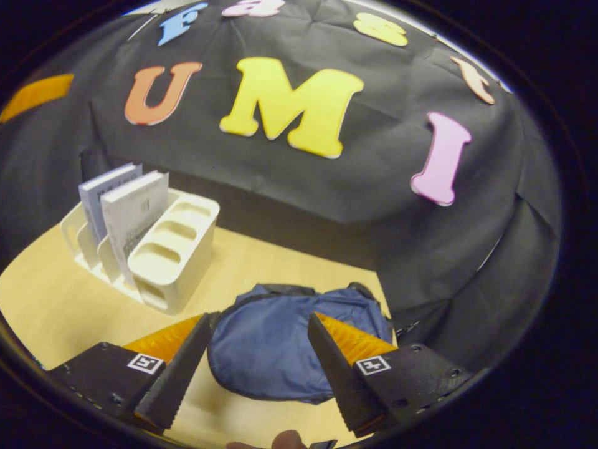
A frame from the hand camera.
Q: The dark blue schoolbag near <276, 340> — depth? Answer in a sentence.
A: Seen from the camera, the dark blue schoolbag near <276, 340> lies at a depth of 348 mm.
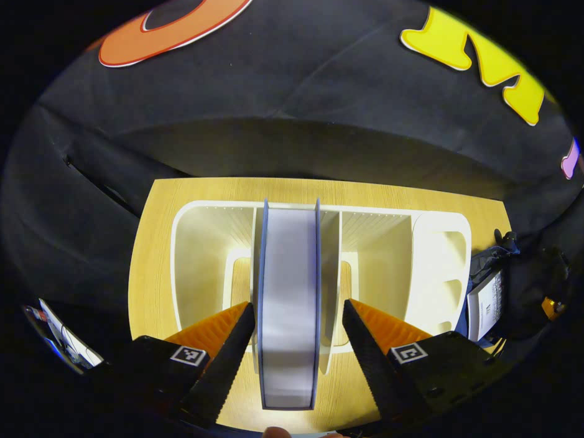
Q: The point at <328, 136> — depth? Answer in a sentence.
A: Seen from the camera, the point at <328, 136> lies at a depth of 297 mm.
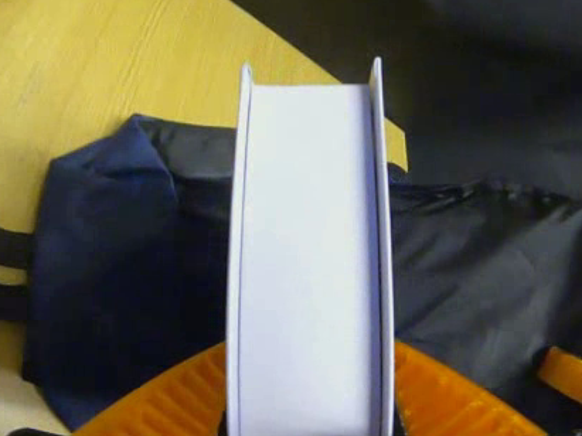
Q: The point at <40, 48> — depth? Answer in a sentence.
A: Seen from the camera, the point at <40, 48> lies at a depth of 257 mm.
